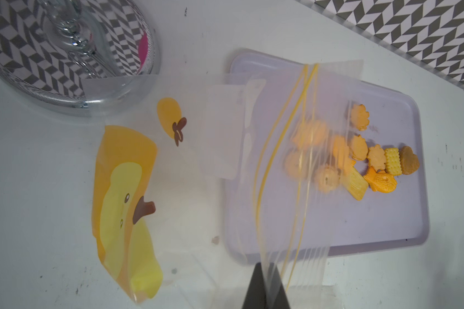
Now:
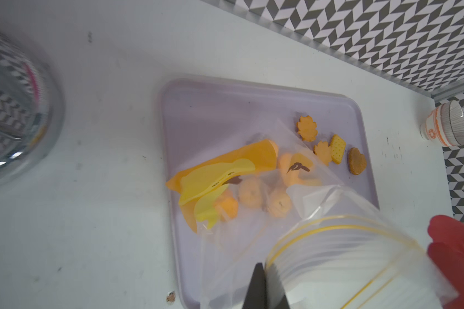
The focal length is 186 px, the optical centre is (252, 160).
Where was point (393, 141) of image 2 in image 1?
[454, 151]
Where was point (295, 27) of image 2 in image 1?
[357, 21]
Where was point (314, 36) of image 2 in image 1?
[376, 31]
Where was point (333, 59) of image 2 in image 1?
[394, 56]
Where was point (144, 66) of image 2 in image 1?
[221, 39]
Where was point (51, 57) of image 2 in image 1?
[158, 24]
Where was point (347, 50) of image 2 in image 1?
[409, 49]
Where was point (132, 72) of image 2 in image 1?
[211, 43]
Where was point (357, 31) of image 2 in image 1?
[425, 27]
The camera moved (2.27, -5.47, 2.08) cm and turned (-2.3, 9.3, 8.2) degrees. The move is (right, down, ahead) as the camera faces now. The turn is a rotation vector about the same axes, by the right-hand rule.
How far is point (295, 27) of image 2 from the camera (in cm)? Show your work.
Same point in image 1: (357, 21)
Lens distortion: small, but non-square pixels can throw off triangulation
Depth by eye ~ 35.9 cm
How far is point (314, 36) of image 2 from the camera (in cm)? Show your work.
Same point in image 1: (376, 31)
Lens distortion: small, but non-square pixels can throw off triangulation
Depth by eye ~ 37.8 cm
